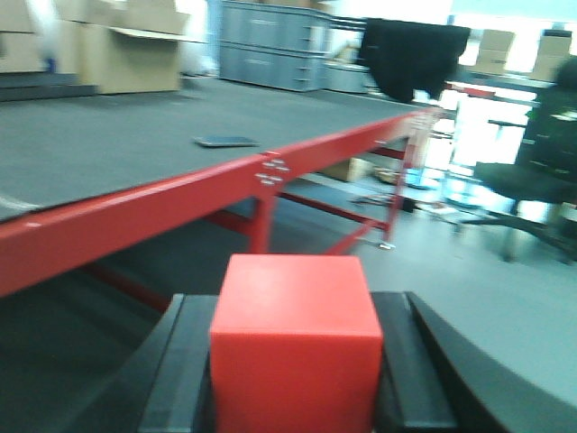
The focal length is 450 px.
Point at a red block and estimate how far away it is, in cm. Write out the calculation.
Pixel: (297, 336)
Endpoints: (211, 344), (382, 344)
Size in the image = 382 − 211 = 171 px
True size ≈ 3.6 cm
Depth = focal length × true size ÷ size in the image = 450 × 3.6 ÷ 171 = 9.5 cm
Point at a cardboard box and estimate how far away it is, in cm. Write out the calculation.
Pixel: (19, 47)
Endpoints: (21, 32), (21, 71)
Size in the image = 71 − 32 = 39 px
True size ≈ 12.4 cm
Depth = focal length × true size ÷ size in the image = 450 × 12.4 ÷ 39 = 143.1 cm
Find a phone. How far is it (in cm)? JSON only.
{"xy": [211, 140], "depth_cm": 104.6}
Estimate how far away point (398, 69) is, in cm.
274.3
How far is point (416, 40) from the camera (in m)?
2.621
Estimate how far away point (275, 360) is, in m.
0.089
